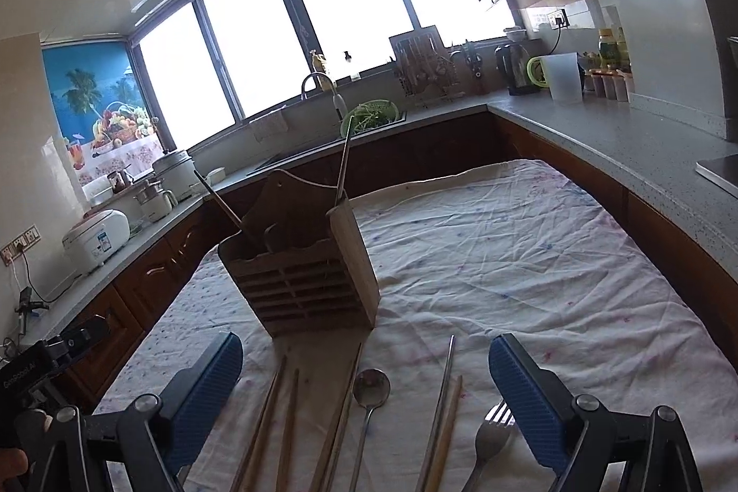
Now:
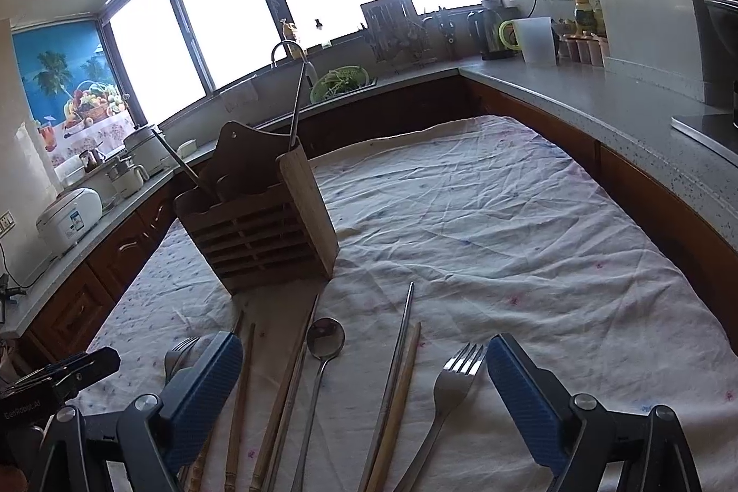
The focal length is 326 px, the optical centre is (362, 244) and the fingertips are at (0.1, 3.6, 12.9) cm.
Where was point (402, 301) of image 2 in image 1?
[443, 354]
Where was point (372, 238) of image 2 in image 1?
[413, 288]
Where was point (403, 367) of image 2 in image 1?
[446, 417]
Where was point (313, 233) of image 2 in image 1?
[359, 287]
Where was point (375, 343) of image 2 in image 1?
[418, 394]
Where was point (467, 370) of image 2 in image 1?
[506, 421]
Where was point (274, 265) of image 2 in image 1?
[319, 314]
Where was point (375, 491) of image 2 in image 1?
out of view
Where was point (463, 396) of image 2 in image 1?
[502, 445]
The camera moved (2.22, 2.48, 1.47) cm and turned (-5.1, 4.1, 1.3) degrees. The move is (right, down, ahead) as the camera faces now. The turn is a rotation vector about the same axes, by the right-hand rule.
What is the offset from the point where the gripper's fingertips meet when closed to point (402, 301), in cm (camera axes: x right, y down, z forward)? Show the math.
Match in image 1: (443, 354)
Lens distortion: too large to triangulate
Depth ≈ 28.2 cm
Right of the camera = (x − centre x) × depth / focal length = (402 − 362) × 28.2 / 326 = 3.5 cm
Down from the camera = (y − centre y) × depth / focal length = (301 − 244) × 28.2 / 326 = 4.9 cm
Offset = (right, down, depth) − fingertips = (3.5, 4.9, 28.2) − (0.1, 3.6, 12.9) = (3.4, 1.3, 15.3) cm
Between the fingers? no
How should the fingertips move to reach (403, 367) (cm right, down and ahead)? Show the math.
Match in image 1: (446, 417)
Lens distortion: too large to triangulate
Depth ≈ 22.4 cm
Right of the camera ≈ 3.0 cm
Down from the camera ≈ 9.0 cm
Offset = (right, down, depth) − fingertips = (3.0, 9.0, 22.4) − (0.1, 3.6, 12.9) = (2.9, 5.4, 9.5) cm
Between the fingers? no
